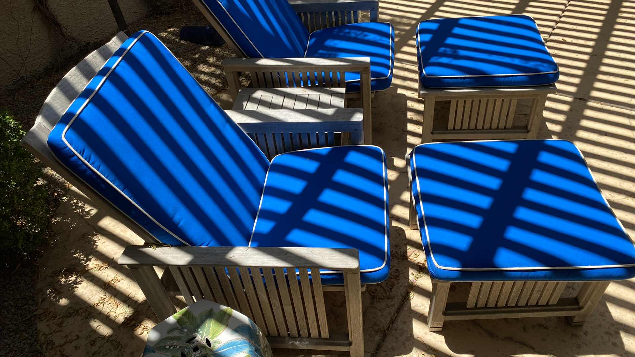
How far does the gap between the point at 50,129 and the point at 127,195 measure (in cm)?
30

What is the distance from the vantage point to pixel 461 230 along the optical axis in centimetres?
189

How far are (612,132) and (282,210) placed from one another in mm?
2346

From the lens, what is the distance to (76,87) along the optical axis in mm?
1703

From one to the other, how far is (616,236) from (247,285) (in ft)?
4.49

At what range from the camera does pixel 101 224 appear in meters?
2.83

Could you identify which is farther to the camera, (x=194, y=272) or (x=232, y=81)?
(x=232, y=81)

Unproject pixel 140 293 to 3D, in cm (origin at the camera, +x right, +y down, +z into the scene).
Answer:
(-87, 57, 245)

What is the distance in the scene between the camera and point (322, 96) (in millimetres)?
2588

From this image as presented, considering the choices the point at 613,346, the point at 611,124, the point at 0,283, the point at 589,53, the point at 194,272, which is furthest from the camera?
the point at 589,53

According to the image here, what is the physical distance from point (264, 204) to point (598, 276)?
1307 millimetres

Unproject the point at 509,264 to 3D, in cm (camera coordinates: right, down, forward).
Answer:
(69, 31, 178)

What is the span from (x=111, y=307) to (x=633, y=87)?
365 centimetres

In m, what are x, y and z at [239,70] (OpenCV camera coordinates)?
(-0.43, -0.59, 2.71)

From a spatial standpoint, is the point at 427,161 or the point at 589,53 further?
the point at 589,53

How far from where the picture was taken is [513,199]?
1989 mm

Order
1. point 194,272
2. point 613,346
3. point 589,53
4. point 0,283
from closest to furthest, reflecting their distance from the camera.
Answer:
point 194,272 → point 613,346 → point 0,283 → point 589,53

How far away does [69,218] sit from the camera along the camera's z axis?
286 cm

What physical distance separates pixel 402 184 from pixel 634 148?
1.47 metres

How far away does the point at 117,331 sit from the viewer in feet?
7.50

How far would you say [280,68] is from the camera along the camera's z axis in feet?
8.78

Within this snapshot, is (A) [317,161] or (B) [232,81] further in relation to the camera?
(B) [232,81]

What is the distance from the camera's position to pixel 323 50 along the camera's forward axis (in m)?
3.13
